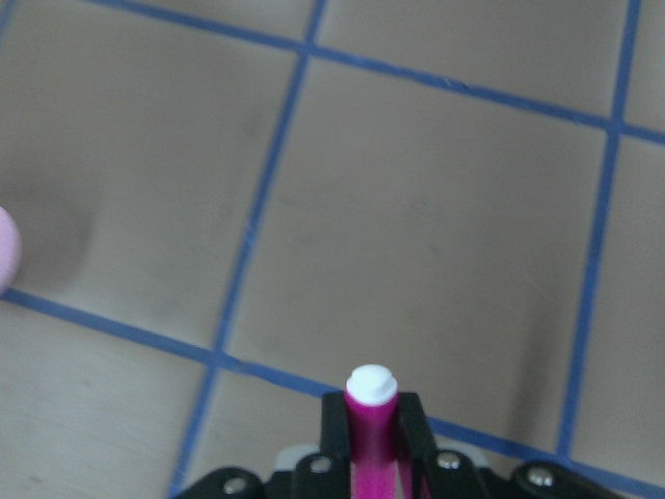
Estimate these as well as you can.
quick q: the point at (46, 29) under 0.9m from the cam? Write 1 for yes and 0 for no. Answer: 1
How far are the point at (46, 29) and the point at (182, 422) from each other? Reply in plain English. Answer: From the point at (46, 29) to the point at (182, 422) it is 0.328m.
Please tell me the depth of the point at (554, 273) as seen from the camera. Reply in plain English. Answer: The point at (554, 273) appears at a camera distance of 0.340m.
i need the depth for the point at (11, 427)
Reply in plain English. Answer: The image puts the point at (11, 427) at a depth of 0.330m.
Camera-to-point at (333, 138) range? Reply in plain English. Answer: The point at (333, 138) has a depth from the camera of 0.364m.
